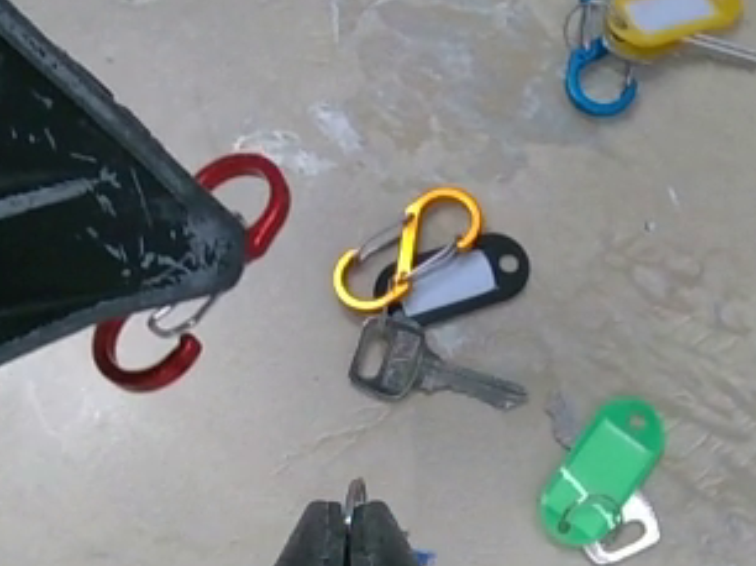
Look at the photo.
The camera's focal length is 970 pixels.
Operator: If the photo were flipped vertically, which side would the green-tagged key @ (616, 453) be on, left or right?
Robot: right
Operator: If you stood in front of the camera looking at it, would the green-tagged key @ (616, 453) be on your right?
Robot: no
